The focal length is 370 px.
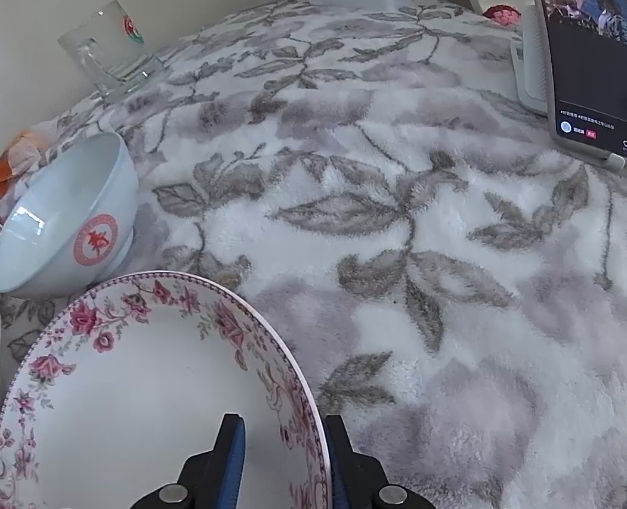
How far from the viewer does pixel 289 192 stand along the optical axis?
0.18 m

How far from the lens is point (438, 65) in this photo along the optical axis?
229 millimetres

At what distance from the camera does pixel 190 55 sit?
0.37 m

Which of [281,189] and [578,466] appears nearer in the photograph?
[578,466]

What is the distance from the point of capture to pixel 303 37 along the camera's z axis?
30.8 centimetres

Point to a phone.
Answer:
(594, 50)

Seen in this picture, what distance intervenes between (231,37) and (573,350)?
0.43 metres

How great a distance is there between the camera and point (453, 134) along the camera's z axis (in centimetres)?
18.2

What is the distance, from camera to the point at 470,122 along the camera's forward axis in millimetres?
187

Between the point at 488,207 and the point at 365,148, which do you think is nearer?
the point at 488,207

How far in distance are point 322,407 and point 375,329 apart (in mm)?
35

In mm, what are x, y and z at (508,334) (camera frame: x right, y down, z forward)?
(73, 26, 121)

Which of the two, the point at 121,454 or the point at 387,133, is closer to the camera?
the point at 121,454

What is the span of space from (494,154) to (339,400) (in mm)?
143

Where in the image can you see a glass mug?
(110,50)

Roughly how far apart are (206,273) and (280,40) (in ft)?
0.87

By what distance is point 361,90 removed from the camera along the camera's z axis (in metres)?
0.23

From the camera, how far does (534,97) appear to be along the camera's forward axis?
0.546 feet

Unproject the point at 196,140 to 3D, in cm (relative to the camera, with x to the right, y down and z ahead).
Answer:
(-7.9, -8.3, 24.3)
